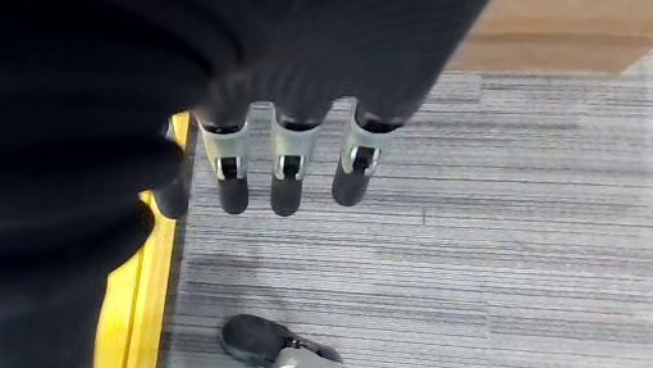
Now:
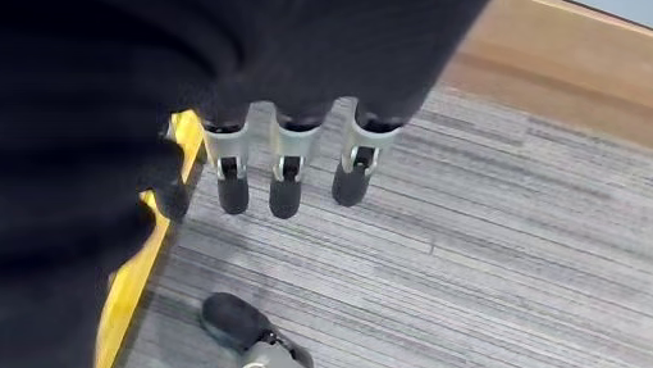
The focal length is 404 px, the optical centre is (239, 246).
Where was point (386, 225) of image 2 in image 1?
[373, 209]
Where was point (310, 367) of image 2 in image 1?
[339, 361]
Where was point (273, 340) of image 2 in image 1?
[297, 345]
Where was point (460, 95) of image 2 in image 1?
hidden
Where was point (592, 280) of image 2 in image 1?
[583, 208]
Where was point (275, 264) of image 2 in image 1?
[280, 274]
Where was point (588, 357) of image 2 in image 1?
[601, 281]
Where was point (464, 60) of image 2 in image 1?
hidden
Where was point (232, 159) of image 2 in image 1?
on the gripper
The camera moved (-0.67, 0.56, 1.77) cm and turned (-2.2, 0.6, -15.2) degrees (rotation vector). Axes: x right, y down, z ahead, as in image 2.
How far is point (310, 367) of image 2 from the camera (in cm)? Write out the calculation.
Match in image 1: (339, 361)
Lens distortion: small
Corrected for the turn = (339, 361) rotated by (2.2, -0.6, 15.2) degrees = (302, 366)
Parallax in x = 302 - 310 = -8 px, too small to triangulate
Depth by eye ≈ 52.4 cm
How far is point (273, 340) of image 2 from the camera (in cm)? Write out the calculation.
Match in image 1: (297, 345)
Lens distortion: small
Corrected for the turn = (297, 345) rotated by (2.2, -0.6, 15.2) degrees = (267, 340)
Parallax in x = 267 - 273 = -6 px, too small to triangulate
Depth by eye ≈ 50.5 cm
